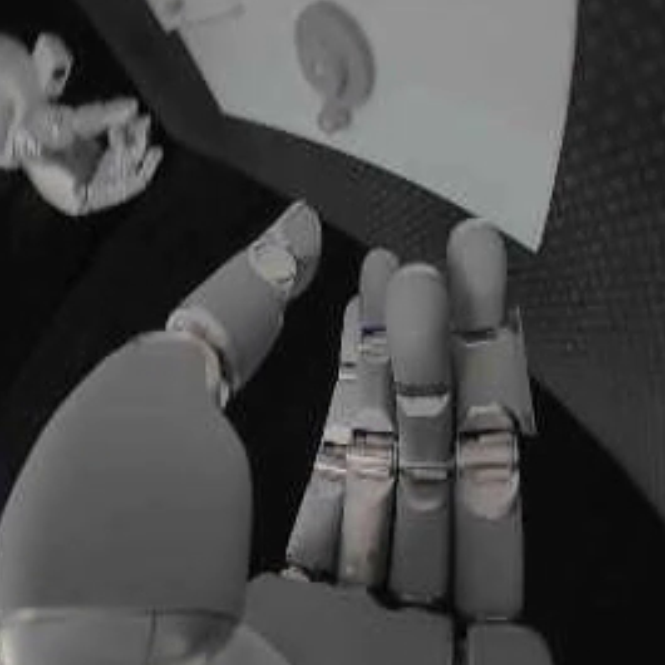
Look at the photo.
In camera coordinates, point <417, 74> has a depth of 17.5 centimetres.
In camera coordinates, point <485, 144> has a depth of 17.6 centimetres.
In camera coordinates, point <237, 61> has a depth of 28.8 centimetres.
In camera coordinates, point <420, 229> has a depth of 28.8 centimetres.
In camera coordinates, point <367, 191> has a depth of 31.4 centimetres.
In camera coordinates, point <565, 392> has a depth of 25.5 centimetres.
